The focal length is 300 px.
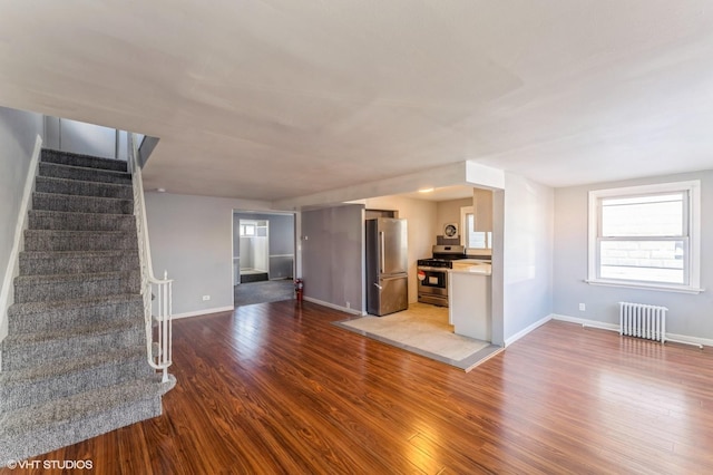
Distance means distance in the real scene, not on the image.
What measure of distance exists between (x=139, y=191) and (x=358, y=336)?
10.9 feet

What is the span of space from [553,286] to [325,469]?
16.5 ft

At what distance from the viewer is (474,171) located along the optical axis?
350 cm

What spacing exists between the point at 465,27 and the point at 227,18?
942mm

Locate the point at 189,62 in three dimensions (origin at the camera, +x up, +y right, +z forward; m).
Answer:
(0.85, -0.81, 1.48)

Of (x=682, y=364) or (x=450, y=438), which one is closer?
(x=450, y=438)

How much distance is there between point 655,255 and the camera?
174 inches

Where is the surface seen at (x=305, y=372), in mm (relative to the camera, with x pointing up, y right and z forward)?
(-1467, -550, 3285)

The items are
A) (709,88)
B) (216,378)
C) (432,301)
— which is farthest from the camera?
(432,301)

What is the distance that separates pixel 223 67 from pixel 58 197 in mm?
3095

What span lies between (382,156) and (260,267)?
871cm

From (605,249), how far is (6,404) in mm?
7076

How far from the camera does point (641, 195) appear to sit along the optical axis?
14.8 ft

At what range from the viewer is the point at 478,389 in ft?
9.52

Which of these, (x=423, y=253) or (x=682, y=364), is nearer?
(x=682, y=364)

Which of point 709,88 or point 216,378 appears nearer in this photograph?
point 709,88

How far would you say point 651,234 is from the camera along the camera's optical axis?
14.6ft

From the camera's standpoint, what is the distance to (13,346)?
223 cm

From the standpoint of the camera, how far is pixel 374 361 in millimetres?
3584

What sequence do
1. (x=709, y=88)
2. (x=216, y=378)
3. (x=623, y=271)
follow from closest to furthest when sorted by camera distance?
1. (x=709, y=88)
2. (x=216, y=378)
3. (x=623, y=271)

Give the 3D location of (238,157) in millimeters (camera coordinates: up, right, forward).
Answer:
(848, -1252, 3227)

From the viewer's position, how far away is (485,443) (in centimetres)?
216

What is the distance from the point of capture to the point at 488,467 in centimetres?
193
